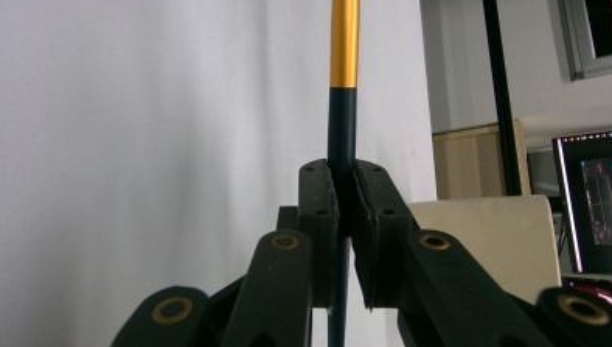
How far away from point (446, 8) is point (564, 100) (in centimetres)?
63.5

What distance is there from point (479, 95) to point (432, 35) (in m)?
0.36

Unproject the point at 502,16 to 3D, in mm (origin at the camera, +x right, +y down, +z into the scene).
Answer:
(789, -630, 1320)

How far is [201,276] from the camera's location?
11.3cm

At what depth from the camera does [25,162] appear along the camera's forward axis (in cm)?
7.6

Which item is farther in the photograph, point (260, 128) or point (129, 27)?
point (260, 128)

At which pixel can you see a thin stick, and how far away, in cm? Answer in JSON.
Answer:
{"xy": [345, 50], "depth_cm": 8.3}

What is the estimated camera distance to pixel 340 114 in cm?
8.7

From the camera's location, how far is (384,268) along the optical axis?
72mm

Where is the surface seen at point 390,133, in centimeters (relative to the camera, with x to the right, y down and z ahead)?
(7.6, -3.6, 29.9)

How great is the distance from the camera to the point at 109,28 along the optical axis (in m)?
0.10

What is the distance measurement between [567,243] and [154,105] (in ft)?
6.13

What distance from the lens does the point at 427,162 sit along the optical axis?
409mm

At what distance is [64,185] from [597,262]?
1.87 m

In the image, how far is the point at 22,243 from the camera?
0.243ft

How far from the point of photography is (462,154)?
1.39 m

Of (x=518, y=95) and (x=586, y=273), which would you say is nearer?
(x=518, y=95)

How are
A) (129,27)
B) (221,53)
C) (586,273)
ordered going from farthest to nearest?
(586,273) → (221,53) → (129,27)
